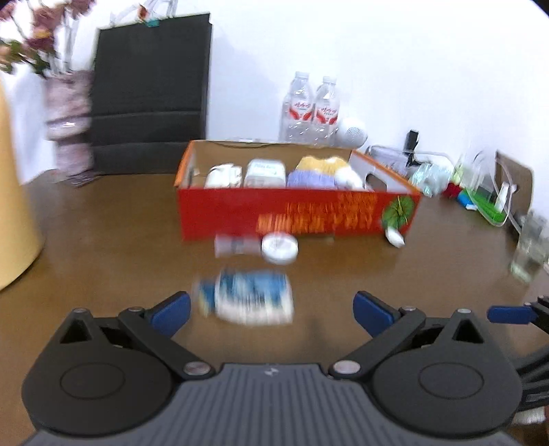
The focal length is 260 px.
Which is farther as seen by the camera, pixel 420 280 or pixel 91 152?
pixel 91 152

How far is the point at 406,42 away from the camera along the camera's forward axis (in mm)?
493

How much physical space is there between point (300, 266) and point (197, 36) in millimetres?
435

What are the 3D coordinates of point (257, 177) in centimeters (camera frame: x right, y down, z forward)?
(-2.4, -8.2, 38.2)

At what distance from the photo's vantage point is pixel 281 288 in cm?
22.2

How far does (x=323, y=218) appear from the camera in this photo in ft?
1.007

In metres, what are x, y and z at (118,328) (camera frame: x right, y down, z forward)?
(-0.059, 0.037, 0.080)

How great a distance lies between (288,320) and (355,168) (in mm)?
385

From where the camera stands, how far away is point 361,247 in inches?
12.46

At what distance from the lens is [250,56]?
486 mm

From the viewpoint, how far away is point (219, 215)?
0.898 feet

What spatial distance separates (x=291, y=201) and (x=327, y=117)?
0.358 metres

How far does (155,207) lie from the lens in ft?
1.161

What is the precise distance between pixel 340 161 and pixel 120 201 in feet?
1.275

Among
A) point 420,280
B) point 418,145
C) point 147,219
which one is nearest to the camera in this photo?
point 420,280

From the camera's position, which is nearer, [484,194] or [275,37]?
[275,37]

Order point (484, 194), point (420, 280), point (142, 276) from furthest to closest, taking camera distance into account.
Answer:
point (484, 194), point (420, 280), point (142, 276)

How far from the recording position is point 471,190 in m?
0.581

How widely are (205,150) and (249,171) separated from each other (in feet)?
0.373

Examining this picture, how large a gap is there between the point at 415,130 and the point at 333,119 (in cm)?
31.1

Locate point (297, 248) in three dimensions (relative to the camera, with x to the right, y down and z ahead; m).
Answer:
(0.028, 0.020, 0.301)

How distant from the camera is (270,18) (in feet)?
1.435
